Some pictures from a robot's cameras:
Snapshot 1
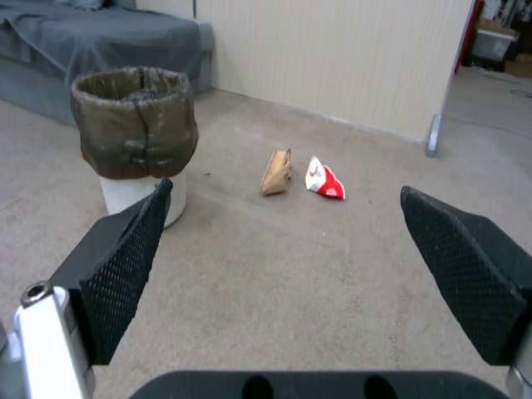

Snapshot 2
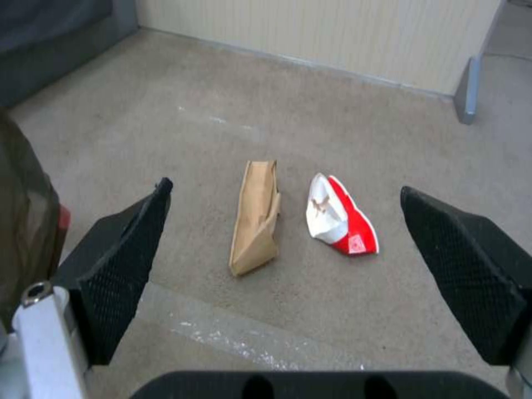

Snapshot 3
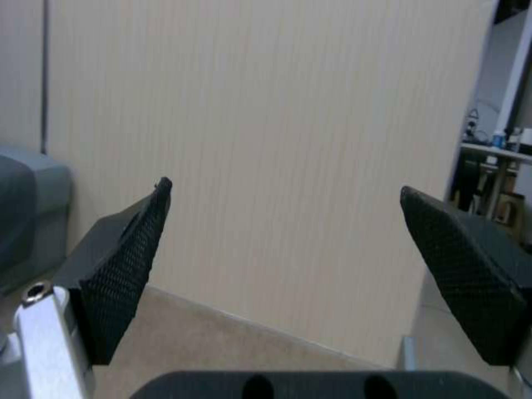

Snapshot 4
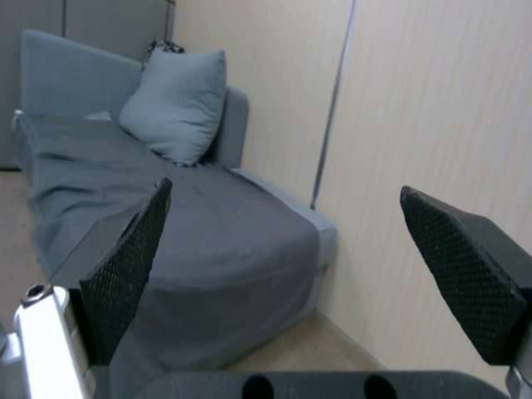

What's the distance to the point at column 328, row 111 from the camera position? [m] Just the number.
1.035
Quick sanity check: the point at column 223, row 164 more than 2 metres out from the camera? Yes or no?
no
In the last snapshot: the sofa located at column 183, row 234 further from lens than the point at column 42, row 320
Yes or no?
yes
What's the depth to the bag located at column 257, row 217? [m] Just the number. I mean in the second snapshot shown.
0.472
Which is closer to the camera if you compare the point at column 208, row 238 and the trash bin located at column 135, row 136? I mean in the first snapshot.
trash bin located at column 135, row 136
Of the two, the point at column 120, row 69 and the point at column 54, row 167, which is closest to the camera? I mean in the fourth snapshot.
point at column 54, row 167
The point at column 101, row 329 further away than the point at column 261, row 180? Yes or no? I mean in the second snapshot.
no
